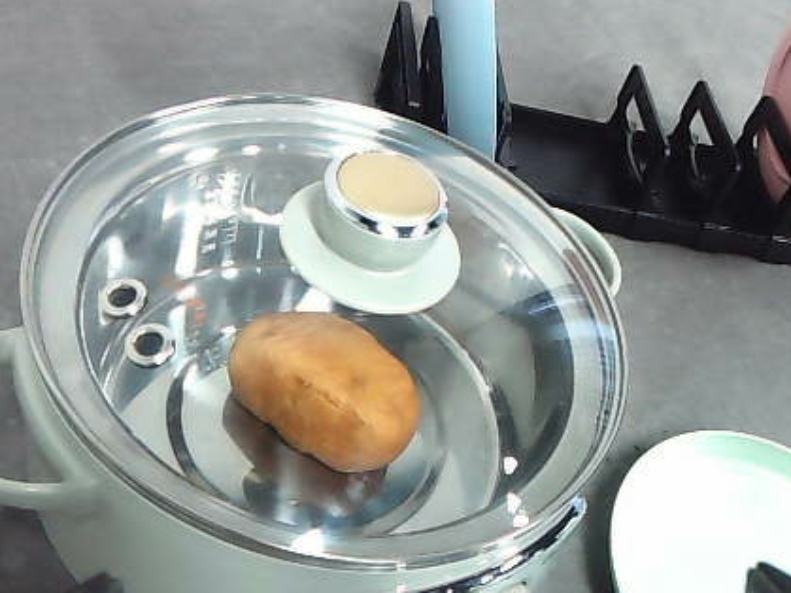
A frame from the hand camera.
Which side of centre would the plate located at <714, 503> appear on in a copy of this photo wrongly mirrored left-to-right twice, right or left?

Right

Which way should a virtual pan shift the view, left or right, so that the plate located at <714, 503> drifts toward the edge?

Left

